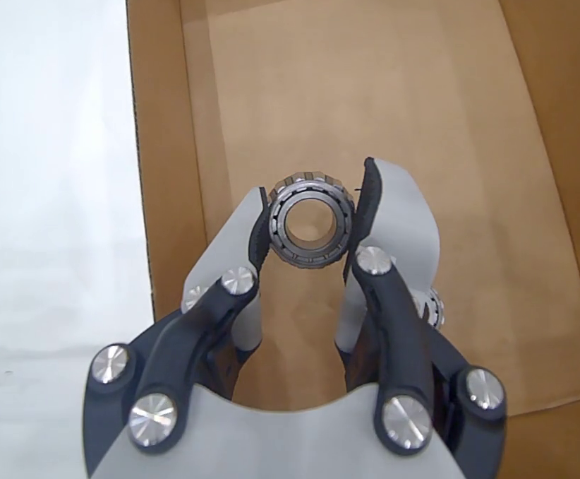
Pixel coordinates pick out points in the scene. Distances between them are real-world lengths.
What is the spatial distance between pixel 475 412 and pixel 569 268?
153 mm

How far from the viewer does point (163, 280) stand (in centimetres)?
14.1

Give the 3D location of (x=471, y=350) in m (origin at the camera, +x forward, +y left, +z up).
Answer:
(0.180, -0.093, -0.058)

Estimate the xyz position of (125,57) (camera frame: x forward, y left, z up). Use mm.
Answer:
(209, 112, 119)

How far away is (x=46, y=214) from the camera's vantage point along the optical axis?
0.214 m

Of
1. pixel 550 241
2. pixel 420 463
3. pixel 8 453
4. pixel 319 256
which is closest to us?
pixel 420 463

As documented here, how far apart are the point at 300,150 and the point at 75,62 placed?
170 millimetres

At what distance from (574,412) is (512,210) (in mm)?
104

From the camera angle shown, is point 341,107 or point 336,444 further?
point 341,107

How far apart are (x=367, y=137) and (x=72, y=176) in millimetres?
186

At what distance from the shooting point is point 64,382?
0.690 ft

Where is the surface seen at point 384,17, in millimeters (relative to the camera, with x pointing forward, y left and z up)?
(184, -56, 132)

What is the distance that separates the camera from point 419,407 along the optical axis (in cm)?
6.2

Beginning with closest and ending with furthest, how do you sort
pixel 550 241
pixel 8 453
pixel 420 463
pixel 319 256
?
pixel 420 463 → pixel 319 256 → pixel 550 241 → pixel 8 453

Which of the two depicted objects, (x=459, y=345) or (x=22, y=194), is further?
(x=22, y=194)

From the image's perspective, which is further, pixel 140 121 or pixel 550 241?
pixel 550 241

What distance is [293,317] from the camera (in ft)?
0.622

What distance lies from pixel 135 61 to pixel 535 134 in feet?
0.688

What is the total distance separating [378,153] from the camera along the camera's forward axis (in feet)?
0.606

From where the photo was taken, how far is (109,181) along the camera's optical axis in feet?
0.687

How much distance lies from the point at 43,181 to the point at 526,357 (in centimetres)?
30.2

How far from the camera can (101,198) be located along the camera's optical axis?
0.210 m

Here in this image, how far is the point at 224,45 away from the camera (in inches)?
7.68
